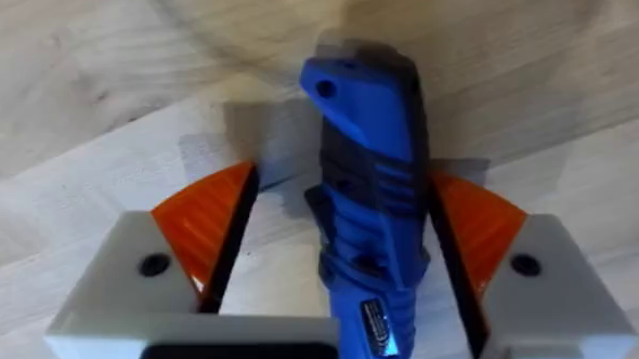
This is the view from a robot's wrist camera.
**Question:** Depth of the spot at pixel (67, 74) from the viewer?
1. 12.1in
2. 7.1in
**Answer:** 2

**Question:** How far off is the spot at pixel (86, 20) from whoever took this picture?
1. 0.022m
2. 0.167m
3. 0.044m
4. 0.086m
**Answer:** 2

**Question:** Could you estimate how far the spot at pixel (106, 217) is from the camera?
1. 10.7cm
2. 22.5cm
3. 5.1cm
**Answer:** 2

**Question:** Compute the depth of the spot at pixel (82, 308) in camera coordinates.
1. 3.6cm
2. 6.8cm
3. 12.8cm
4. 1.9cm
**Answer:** 3

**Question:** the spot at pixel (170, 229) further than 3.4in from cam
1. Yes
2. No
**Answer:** 1

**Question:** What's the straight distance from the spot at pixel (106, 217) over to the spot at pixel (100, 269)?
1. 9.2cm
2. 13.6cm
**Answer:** 1

